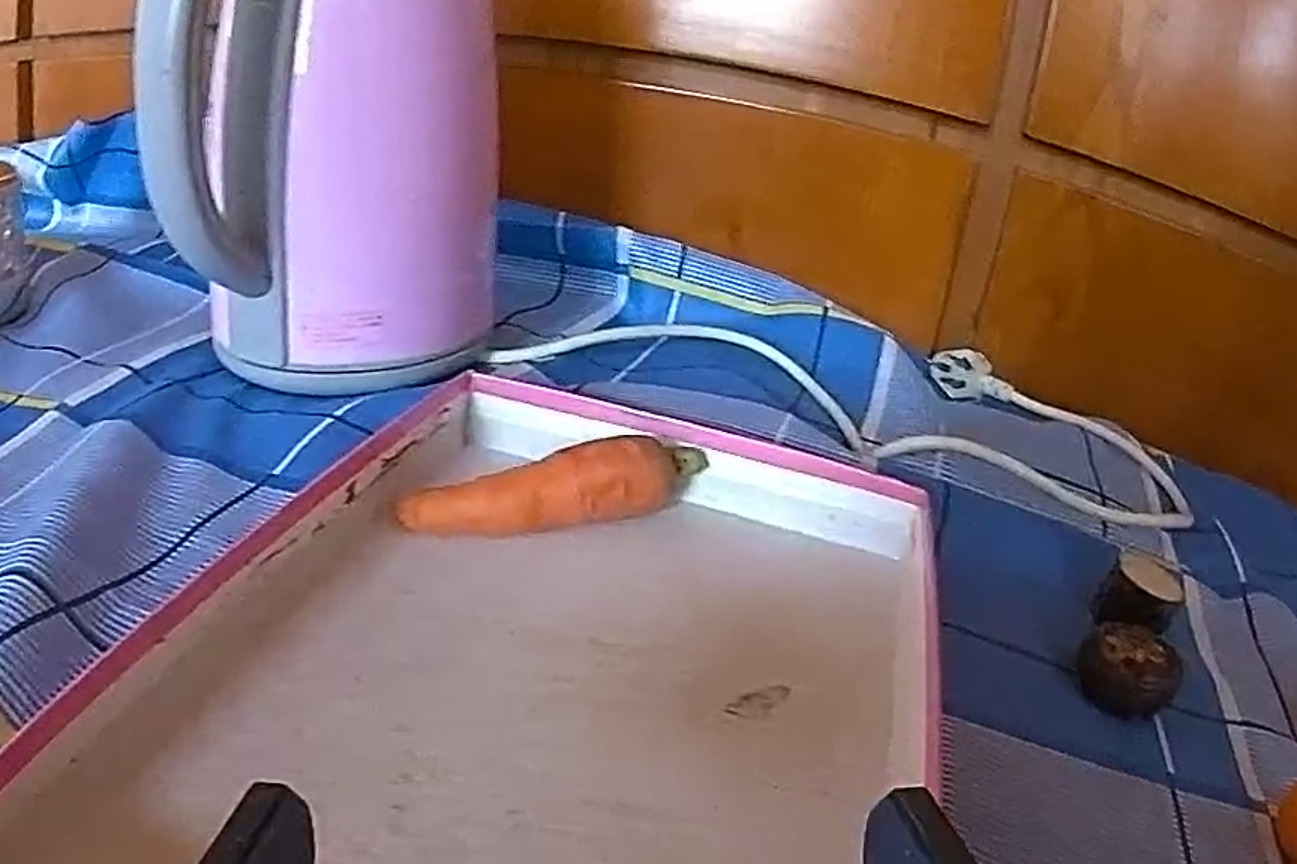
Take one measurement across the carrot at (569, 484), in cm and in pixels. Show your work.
True size ≈ 11.7 cm
Endpoints: (395, 509), (705, 465)
Size in pixels = √((705 - 395)² + (509 - 465)²) = 313 px
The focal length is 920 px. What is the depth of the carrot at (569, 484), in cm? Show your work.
Distance from the camera = focal length · true size / size in pixels = 920 · 11.7 / 313 = 34.4 cm
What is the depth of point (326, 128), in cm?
34.2
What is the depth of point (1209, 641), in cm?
34.1
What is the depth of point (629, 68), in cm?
51.4
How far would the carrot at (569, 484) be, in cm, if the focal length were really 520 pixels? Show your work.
Distance from the camera = focal length · true size / size in pixels = 520 · 11.7 / 313 = 19.4 cm
